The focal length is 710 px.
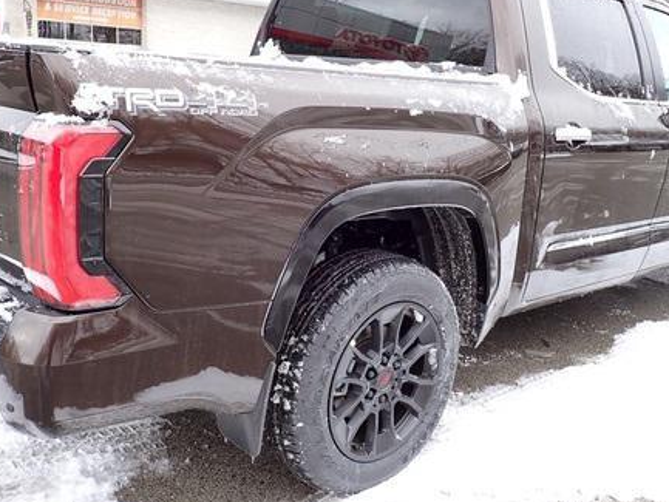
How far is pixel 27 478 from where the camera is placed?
2.41 m

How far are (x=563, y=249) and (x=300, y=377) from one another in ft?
4.81

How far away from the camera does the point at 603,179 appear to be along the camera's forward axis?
315cm

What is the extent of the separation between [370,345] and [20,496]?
1.22 m

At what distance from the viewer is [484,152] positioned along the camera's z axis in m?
2.54

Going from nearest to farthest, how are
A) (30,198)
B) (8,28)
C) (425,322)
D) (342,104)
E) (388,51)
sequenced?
(30,198), (342,104), (425,322), (388,51), (8,28)

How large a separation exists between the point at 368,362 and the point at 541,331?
83.6 inches

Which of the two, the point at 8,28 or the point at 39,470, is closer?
the point at 39,470

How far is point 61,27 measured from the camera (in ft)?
52.3

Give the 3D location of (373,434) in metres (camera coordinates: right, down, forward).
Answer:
(0.13, 0.62, 2.45)

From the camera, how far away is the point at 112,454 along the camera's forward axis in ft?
8.49

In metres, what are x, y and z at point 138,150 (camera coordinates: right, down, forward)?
(-0.46, -0.24, 1.65)

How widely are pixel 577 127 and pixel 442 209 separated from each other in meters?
0.79

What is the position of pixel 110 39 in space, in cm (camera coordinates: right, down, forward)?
(-559, -528, 1735)

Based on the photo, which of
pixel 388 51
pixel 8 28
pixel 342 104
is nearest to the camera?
pixel 342 104

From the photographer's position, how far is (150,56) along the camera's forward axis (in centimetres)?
169

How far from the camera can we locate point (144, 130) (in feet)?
5.40

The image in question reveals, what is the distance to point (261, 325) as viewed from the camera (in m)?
2.01

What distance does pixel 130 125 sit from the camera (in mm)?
1625

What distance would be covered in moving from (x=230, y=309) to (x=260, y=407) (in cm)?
35

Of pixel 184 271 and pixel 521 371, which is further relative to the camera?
pixel 521 371

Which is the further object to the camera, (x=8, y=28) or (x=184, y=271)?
(x=8, y=28)

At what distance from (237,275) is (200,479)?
0.97 m
